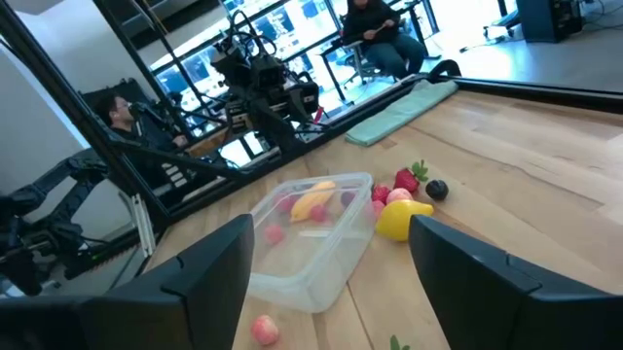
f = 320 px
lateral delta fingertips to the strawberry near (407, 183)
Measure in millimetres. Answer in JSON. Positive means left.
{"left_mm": -112}
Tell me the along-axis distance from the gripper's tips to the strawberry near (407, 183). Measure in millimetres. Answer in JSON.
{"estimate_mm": 281}
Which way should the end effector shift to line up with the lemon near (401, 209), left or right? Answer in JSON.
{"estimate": "right"}
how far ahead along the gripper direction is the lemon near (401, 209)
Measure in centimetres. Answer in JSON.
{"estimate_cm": 20.6}
